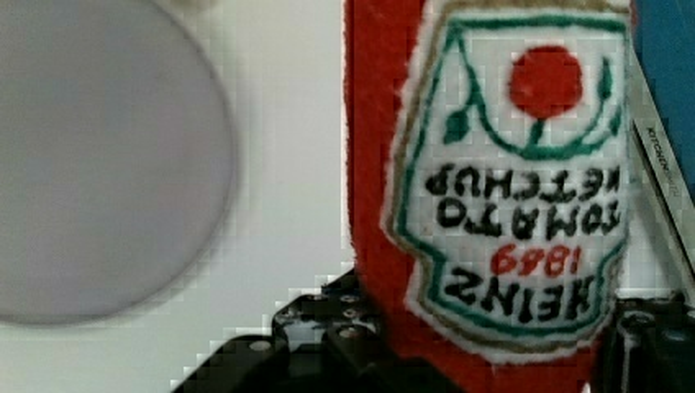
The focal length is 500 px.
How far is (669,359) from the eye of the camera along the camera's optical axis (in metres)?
0.097

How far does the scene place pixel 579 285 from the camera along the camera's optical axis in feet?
0.375

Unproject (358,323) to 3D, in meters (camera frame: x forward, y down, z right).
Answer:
(0.114, 0.030, 0.001)

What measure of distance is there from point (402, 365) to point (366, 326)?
2.5cm

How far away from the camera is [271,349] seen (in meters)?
0.102

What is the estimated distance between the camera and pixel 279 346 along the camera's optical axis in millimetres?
104

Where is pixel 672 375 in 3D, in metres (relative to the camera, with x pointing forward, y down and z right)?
(0.087, 0.032, 0.055)

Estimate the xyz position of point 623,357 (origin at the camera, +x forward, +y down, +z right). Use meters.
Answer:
(0.118, 0.039, 0.062)

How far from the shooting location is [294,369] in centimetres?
10.4

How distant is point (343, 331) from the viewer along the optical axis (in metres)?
0.109

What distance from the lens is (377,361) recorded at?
0.097 metres

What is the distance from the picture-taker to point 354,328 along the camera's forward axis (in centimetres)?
11.1

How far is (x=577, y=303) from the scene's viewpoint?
0.115 m
